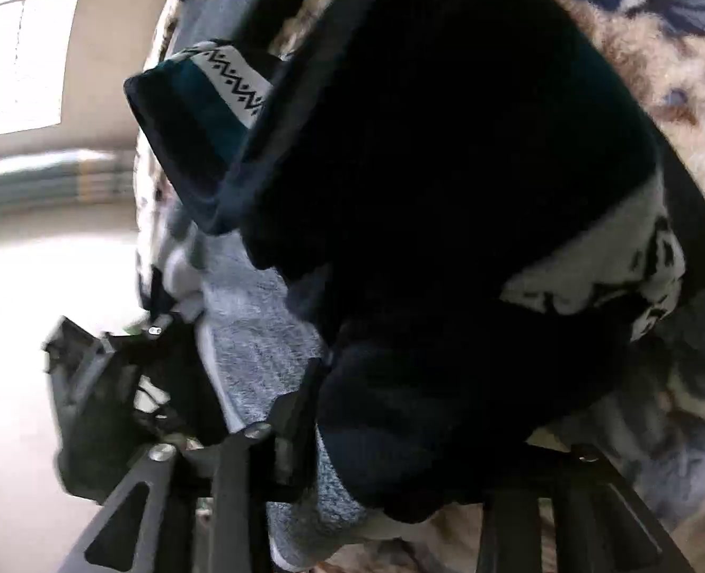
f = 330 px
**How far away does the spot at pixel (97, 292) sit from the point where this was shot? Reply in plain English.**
The distance between the lens and the spot at pixel (97, 292) is 1.50 m.

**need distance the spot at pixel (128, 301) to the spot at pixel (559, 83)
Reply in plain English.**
The spot at pixel (559, 83) lies at a distance from the spot at pixel (128, 301) of about 2.07 m.

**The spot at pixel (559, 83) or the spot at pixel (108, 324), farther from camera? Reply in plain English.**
Between the spot at pixel (559, 83) and the spot at pixel (108, 324), the more distant from the lens is the spot at pixel (108, 324).

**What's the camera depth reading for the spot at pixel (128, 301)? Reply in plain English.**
Measured from the camera, the spot at pixel (128, 301) is 1.61 m away.

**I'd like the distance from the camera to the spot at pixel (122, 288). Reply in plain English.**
From where the picture was taken, the spot at pixel (122, 288) is about 1.61 m away.

